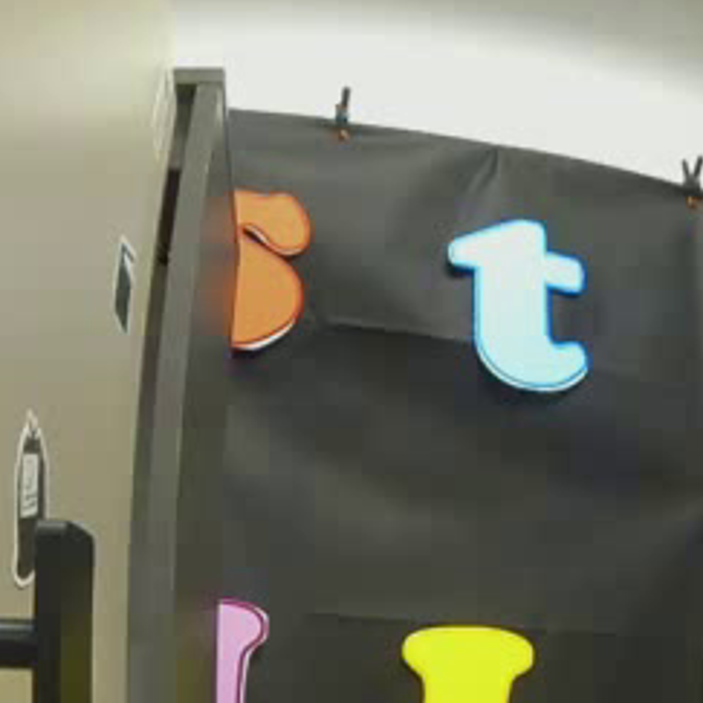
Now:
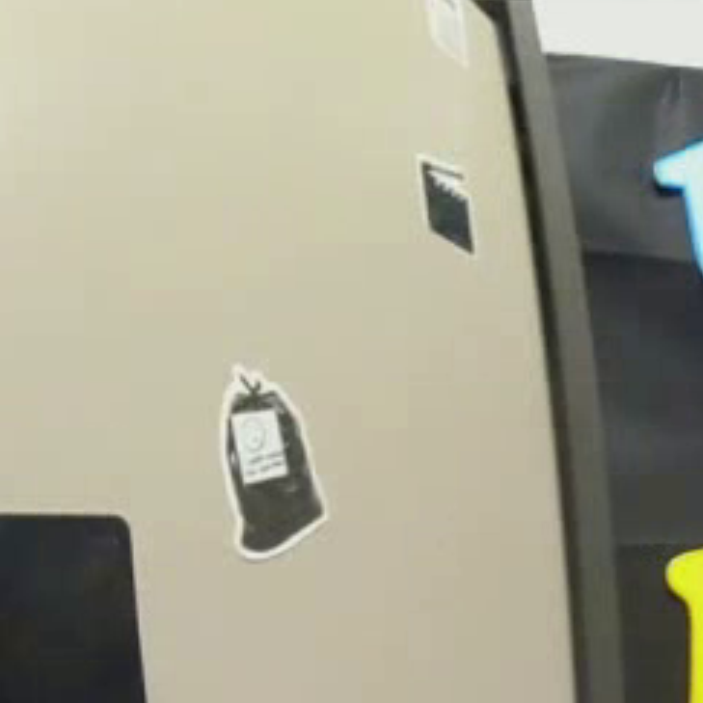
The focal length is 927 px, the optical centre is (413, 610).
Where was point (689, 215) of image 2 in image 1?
[476, 297]
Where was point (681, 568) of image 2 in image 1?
[418, 644]
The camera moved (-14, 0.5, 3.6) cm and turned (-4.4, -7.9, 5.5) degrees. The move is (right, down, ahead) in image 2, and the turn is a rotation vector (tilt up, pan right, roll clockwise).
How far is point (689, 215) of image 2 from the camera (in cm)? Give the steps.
Same point in image 1: (476, 297)
Lens distortion: too large to triangulate
Depth by eye: about 94.2 cm
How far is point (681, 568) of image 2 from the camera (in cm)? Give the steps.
Same point in image 1: (418, 644)
Lens distortion: too large to triangulate
Depth by eye: about 95.3 cm
